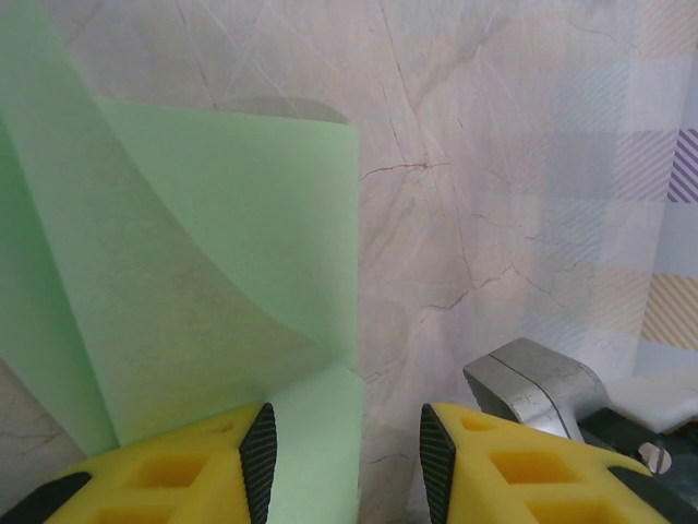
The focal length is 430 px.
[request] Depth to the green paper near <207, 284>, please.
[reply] Its depth is about 8.1 centimetres.
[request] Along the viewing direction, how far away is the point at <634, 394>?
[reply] It's about 9.9 centimetres away.
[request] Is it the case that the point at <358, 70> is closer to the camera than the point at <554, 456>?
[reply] no
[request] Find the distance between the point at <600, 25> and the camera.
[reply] Close to 22.1 centimetres.
